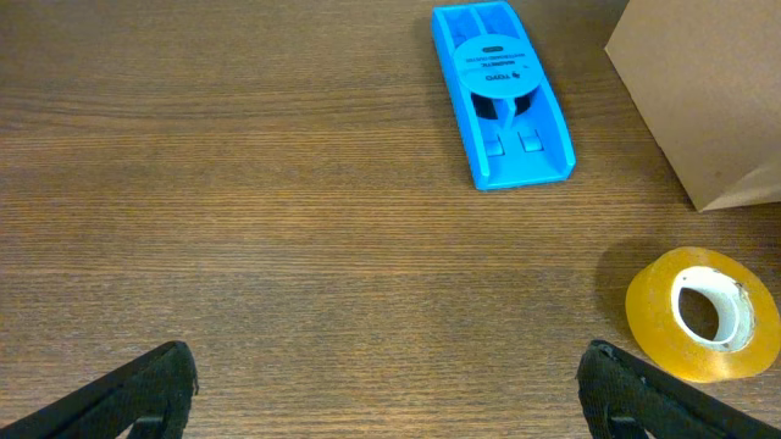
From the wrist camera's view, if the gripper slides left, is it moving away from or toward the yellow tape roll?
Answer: Away from
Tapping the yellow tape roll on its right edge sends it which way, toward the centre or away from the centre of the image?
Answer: Toward the centre
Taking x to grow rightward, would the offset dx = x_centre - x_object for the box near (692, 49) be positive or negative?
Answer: Negative
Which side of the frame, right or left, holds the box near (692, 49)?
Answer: Right
